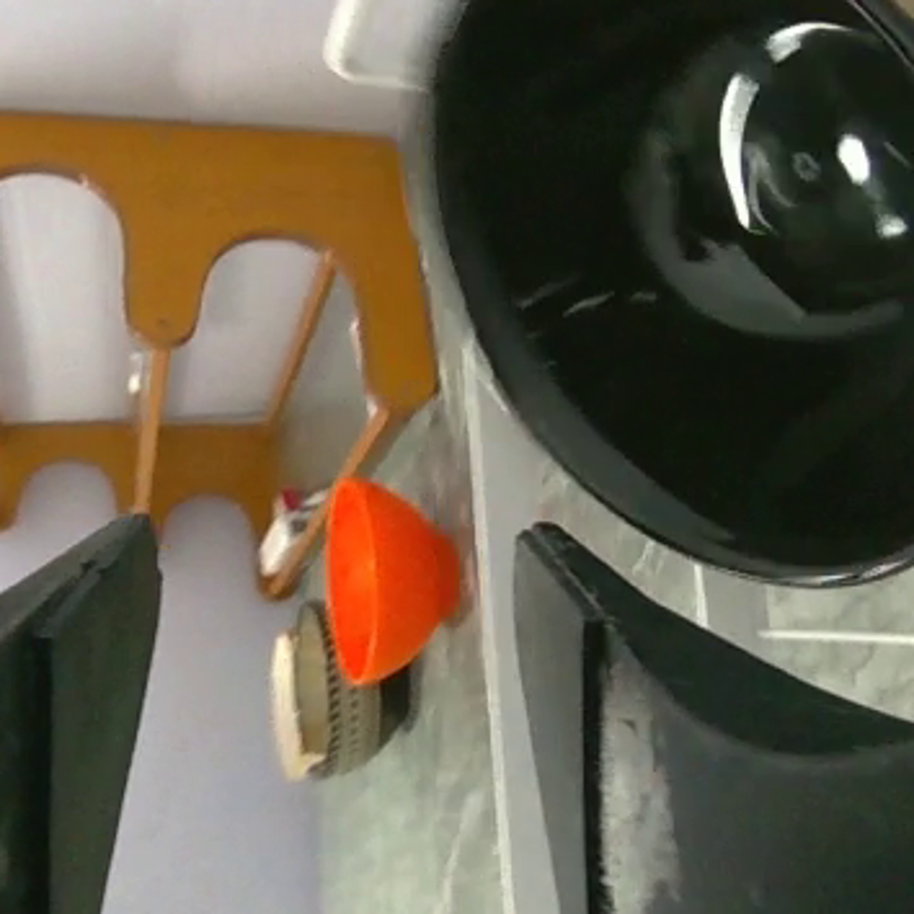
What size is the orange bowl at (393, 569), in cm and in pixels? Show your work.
True size ≈ 9.4 cm
Opposite edges: (393, 494), (393, 672)
Size in pixels = 672 − 494 = 178 px
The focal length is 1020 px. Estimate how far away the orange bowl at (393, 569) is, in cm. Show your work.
Depth = focal length × true size / size in pixels = 1020 × 9.4 / 178 = 53.9 cm
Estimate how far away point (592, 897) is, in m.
0.10
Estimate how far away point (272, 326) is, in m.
0.87
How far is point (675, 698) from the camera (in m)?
0.08
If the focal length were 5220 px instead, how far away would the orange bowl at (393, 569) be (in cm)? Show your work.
Depth = focal length × true size / size in pixels = 5220 × 9.4 / 178 = 275.7 cm
